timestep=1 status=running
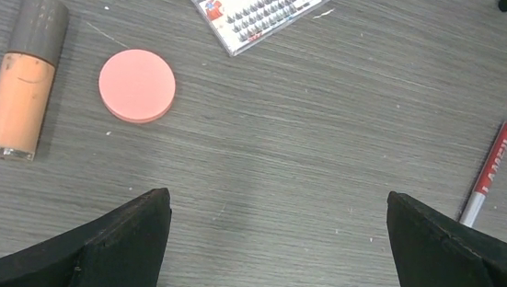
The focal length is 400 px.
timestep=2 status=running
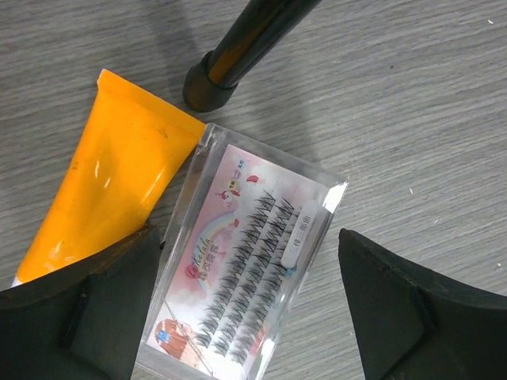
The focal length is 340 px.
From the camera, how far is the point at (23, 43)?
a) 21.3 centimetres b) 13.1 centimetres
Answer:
b) 13.1 centimetres
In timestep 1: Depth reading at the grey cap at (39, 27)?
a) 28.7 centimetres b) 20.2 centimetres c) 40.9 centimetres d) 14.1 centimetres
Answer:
a) 28.7 centimetres
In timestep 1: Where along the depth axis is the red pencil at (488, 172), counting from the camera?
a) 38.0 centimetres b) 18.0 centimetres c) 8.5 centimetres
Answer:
a) 38.0 centimetres
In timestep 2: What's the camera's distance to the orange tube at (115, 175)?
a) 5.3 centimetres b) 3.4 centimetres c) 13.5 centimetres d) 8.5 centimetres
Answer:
c) 13.5 centimetres
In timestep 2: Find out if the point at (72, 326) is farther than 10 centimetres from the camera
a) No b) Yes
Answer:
a) No
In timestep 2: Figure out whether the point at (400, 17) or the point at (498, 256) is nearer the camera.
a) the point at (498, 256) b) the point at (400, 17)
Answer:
b) the point at (400, 17)
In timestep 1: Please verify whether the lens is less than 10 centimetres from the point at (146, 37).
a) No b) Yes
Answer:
a) No
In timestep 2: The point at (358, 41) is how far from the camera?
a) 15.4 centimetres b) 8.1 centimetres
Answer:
a) 15.4 centimetres
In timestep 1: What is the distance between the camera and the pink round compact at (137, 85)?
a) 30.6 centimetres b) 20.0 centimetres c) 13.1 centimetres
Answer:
a) 30.6 centimetres
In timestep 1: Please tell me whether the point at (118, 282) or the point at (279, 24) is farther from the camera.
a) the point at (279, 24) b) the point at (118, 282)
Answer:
a) the point at (279, 24)
